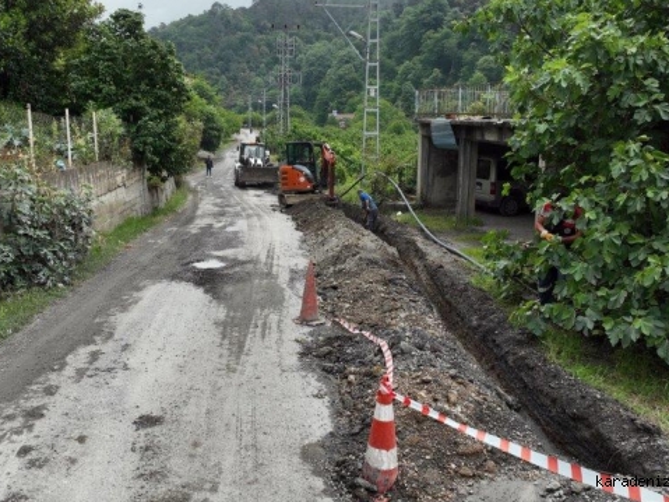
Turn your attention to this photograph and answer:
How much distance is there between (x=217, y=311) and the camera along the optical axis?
9841 millimetres

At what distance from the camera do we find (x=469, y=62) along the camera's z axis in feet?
180

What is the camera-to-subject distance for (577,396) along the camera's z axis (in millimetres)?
6632

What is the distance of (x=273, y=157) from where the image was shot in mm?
53413

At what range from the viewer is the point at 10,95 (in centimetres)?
1898

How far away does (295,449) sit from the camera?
5604mm

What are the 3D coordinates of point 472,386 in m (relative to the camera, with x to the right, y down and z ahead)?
(1.44, 1.41, 6.77)

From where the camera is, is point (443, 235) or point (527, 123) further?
point (443, 235)

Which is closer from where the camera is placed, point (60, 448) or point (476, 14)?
point (60, 448)

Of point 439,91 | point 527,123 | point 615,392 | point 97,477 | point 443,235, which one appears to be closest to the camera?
point 97,477

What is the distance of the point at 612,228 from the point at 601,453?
2.27 metres

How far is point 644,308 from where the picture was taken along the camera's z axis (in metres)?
6.63

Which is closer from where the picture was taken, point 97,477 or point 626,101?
point 97,477

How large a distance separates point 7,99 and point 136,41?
4337 mm

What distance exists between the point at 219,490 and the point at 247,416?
132 cm

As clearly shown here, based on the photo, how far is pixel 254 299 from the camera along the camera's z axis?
1055cm

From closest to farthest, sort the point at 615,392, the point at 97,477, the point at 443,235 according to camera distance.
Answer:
1. the point at 97,477
2. the point at 615,392
3. the point at 443,235

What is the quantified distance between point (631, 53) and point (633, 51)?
78 millimetres

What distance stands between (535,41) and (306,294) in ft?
15.2

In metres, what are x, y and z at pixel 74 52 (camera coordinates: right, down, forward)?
(-8.44, -6.44, 20.74)

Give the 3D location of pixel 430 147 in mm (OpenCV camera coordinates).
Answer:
(3457, -3714, 23319)

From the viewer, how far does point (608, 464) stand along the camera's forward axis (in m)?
5.82

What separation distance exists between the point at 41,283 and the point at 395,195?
1552 centimetres
